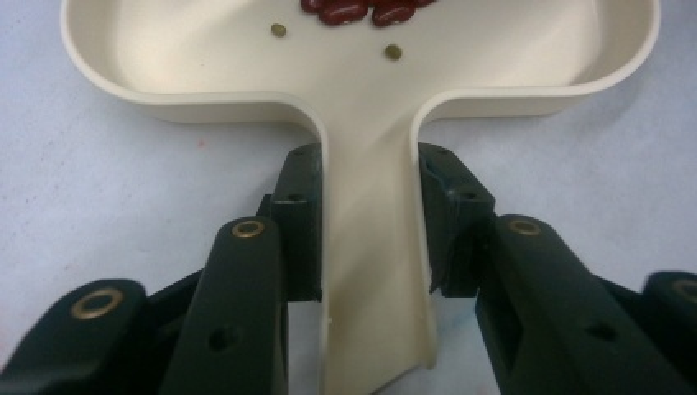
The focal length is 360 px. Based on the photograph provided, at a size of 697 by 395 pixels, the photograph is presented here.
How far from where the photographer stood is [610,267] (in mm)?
106

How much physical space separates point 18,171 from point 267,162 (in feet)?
0.27

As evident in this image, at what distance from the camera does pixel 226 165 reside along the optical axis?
0.12 metres

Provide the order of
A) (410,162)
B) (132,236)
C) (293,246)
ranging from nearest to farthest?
(293,246)
(410,162)
(132,236)

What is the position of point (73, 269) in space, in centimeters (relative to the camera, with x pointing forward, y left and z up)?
(10.9, 8.5, -2.2)

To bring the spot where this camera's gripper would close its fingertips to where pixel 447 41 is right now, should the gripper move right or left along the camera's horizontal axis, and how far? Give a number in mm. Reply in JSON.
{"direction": "right", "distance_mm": 27}

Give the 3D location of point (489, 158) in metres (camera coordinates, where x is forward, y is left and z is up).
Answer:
(0.114, -0.045, 0.013)

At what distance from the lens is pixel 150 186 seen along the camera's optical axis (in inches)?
4.49

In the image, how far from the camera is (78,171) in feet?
0.38

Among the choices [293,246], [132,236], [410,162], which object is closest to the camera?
[293,246]

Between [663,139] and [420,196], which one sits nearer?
[420,196]

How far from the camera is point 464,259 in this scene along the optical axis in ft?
0.23

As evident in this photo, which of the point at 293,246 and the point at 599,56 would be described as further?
the point at 599,56

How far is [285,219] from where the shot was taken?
0.07 metres

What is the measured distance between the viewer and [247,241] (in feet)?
0.20

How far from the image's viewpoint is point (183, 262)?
0.11 m

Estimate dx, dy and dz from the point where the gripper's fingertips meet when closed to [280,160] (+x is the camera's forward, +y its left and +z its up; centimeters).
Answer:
(0.6, 2.6, 0.7)

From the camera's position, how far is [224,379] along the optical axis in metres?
0.04

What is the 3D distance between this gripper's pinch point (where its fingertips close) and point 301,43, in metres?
0.05

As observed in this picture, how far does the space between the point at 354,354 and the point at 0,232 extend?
117mm

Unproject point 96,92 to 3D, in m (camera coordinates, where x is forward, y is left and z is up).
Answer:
(0.122, 0.087, 0.036)

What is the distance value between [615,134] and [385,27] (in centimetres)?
8.3

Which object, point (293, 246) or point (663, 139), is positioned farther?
point (663, 139)

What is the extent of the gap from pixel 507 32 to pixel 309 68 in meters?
0.06

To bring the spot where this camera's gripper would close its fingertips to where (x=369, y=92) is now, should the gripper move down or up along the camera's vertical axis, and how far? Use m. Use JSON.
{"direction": "up", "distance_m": 0.027}
